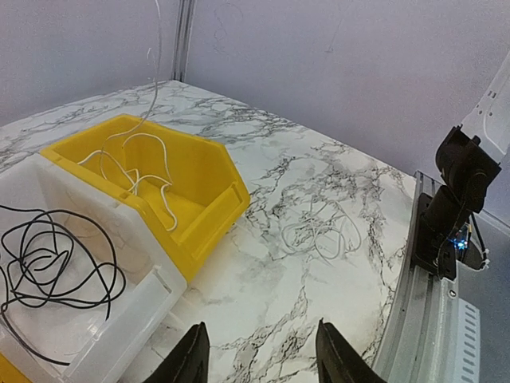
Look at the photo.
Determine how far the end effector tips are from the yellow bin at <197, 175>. 20.8 cm
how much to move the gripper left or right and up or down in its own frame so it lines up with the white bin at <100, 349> 9.1 cm left / 3.9 cm down
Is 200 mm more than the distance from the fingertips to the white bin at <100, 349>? Yes
